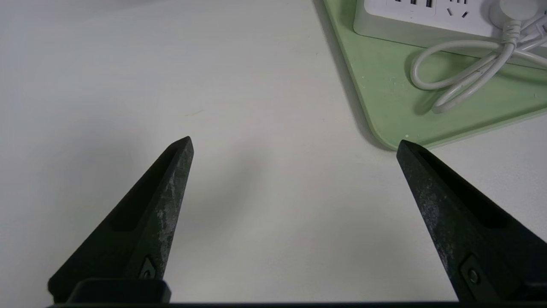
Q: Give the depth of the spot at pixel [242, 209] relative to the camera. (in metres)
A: Estimated at 0.243 metres.
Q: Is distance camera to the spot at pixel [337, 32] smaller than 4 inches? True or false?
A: false
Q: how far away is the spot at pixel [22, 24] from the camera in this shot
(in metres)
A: Estimated at 0.267 metres.
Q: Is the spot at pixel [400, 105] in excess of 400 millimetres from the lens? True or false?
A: false
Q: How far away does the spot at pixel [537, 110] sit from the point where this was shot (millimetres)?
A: 259 millimetres or so.
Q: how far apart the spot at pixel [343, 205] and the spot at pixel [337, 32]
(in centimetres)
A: Looks like 16.4 centimetres.
